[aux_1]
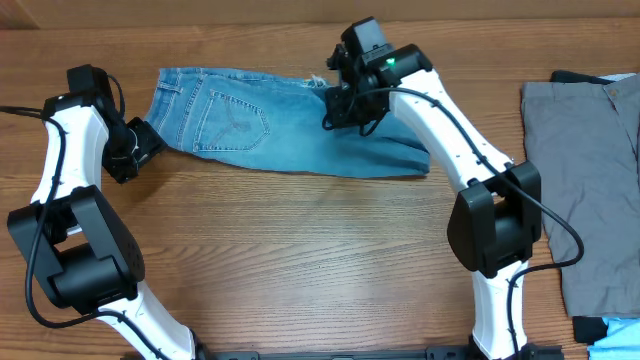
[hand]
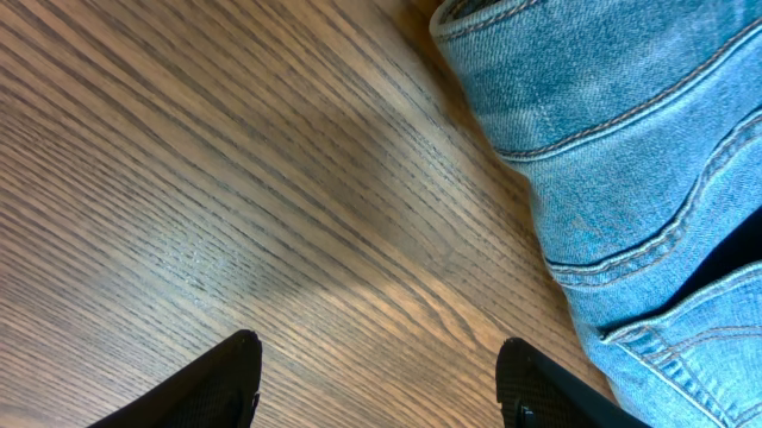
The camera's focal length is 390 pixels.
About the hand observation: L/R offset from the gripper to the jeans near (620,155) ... Right 60 mm
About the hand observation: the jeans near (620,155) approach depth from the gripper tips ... 22 mm
